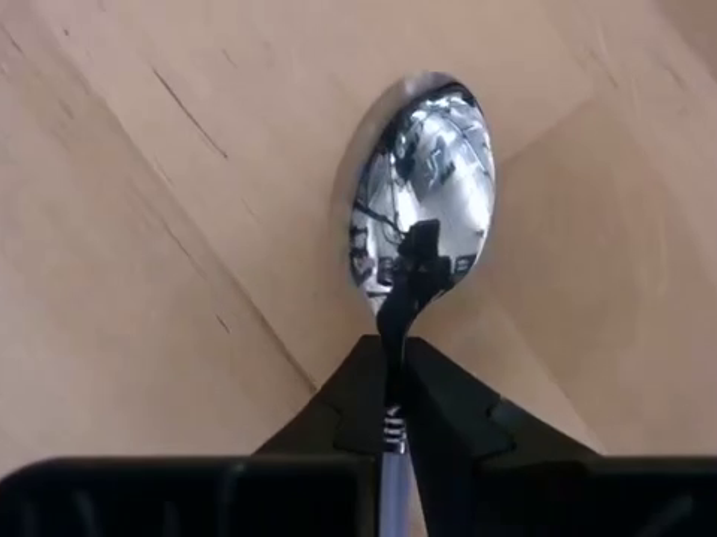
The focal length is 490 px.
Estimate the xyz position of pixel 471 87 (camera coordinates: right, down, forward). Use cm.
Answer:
(2.5, -4.1, 10.9)

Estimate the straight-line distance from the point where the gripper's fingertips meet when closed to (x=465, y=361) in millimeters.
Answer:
17

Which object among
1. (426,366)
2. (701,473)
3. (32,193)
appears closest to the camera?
(701,473)

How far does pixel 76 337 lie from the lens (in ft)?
0.370

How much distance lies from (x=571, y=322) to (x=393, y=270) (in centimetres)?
4.5

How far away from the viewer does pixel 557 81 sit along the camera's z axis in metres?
0.110

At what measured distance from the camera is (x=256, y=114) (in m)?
0.110

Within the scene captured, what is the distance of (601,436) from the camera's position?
0.379ft

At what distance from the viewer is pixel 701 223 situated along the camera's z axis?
0.368 ft

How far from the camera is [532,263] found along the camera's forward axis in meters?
0.112

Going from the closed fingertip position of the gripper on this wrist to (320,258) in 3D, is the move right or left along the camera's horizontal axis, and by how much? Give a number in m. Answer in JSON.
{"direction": "left", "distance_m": 0.018}

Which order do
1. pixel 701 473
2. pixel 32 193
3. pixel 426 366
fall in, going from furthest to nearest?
pixel 32 193 > pixel 426 366 > pixel 701 473

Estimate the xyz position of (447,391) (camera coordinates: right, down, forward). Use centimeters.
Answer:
(1.4, 2.0, 7.9)

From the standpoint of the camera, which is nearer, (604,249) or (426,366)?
(426,366)

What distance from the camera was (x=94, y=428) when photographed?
114 mm

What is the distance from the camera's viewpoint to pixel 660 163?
0.364 feet

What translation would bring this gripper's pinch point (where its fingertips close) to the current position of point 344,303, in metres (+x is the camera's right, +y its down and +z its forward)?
(-0.013, -0.011, 0.004)

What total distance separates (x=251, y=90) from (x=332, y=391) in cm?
7.1

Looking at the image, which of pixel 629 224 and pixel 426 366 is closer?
pixel 426 366

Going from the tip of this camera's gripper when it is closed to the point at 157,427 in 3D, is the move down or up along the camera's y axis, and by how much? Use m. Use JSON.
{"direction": "down", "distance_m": 0.019}

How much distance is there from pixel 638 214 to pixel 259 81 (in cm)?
9.2

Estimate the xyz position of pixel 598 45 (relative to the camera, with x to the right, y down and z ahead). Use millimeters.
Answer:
(54, -50, 109)

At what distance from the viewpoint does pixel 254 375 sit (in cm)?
11.4

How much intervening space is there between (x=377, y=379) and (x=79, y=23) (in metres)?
0.103

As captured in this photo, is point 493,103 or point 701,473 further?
point 493,103

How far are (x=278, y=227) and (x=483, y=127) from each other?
0.164ft

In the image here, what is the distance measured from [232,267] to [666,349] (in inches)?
4.09
